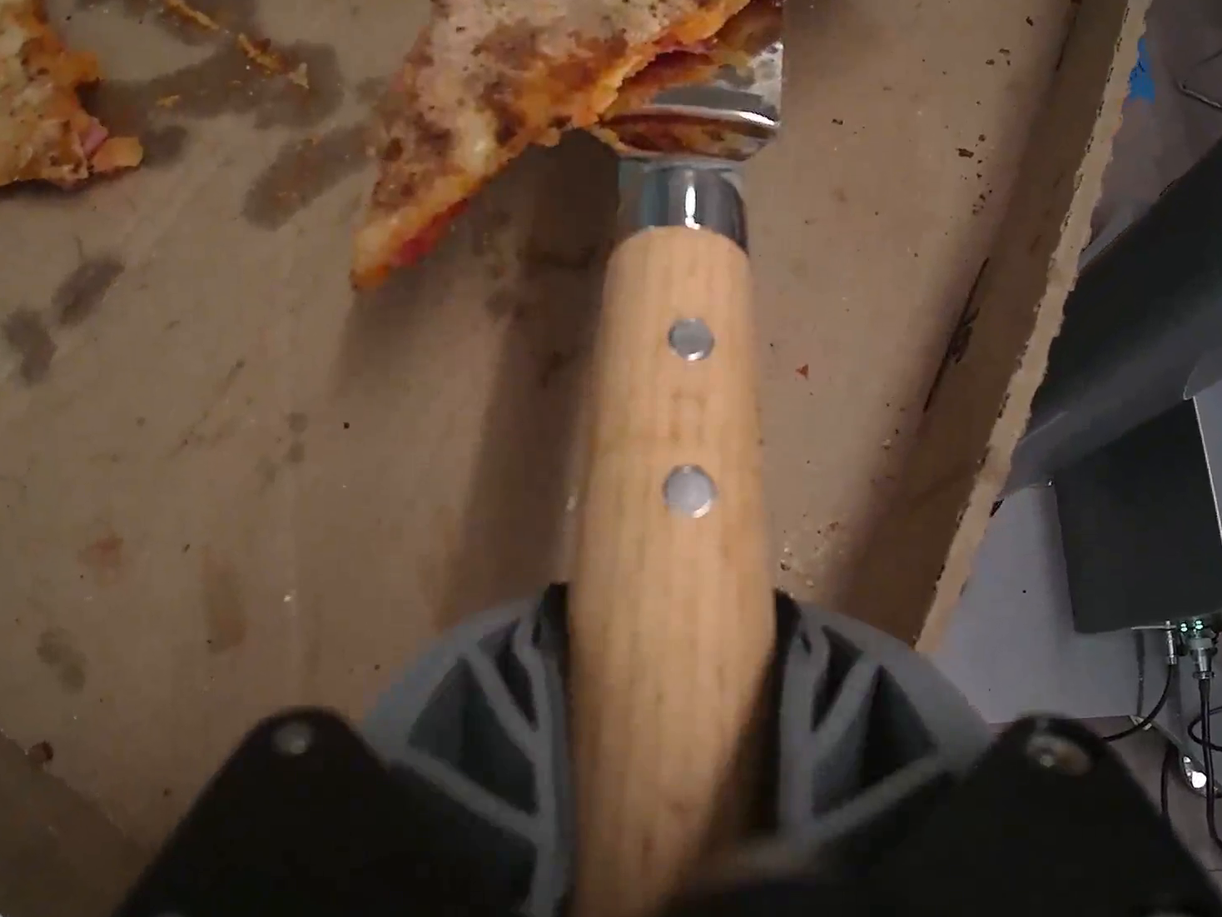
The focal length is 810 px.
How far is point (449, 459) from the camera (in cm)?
19.5
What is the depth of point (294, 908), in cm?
5.7
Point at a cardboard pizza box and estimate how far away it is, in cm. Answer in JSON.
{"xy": [235, 477], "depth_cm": 18.9}
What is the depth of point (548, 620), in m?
0.11
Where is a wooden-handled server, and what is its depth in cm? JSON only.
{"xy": [671, 563], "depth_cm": 10.6}
